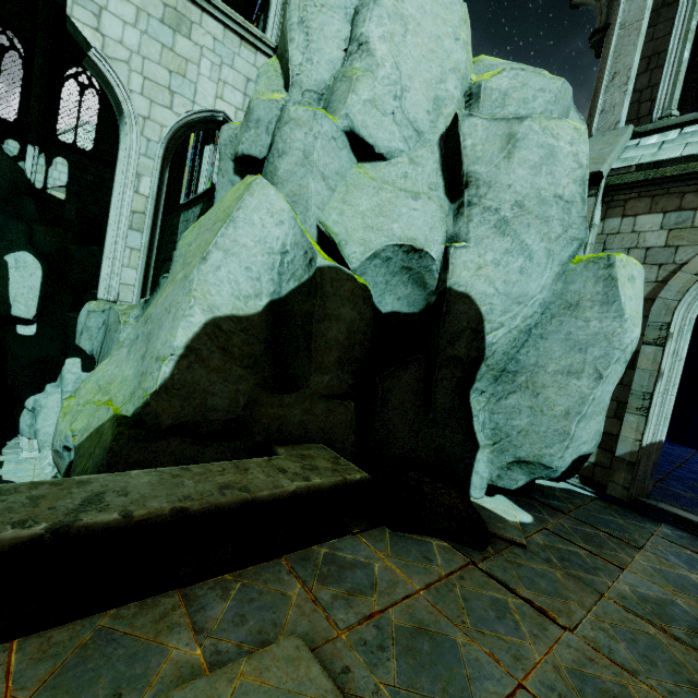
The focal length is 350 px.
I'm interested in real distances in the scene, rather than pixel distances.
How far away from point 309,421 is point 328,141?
3721 millimetres

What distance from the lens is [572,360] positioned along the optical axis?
491cm

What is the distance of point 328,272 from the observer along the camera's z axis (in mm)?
4516

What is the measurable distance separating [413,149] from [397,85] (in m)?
0.90

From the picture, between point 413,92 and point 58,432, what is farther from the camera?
point 413,92

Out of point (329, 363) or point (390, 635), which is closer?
point (390, 635)

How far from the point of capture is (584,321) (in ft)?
16.0

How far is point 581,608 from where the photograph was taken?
11.1ft

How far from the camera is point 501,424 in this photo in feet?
17.5

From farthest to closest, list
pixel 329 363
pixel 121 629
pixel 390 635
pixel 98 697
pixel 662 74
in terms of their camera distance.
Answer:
pixel 662 74 → pixel 329 363 → pixel 390 635 → pixel 121 629 → pixel 98 697

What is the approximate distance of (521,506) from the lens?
5574 mm

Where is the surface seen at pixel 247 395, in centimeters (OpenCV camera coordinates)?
(-124, 56, 425)

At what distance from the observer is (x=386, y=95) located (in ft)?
16.4

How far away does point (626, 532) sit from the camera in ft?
17.3

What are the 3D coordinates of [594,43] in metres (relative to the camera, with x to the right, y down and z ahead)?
(5.90, -7.34, 8.38)

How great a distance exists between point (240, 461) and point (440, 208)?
4.23m

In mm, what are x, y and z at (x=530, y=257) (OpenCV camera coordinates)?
(2510, -1259, 4824)

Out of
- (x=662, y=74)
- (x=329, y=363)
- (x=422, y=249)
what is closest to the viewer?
(x=329, y=363)

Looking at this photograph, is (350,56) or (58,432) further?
(350,56)

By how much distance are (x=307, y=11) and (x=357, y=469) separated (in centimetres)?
620

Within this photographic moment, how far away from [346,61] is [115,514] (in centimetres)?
608

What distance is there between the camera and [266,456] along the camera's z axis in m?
4.10

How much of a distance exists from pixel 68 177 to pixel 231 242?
22.1m
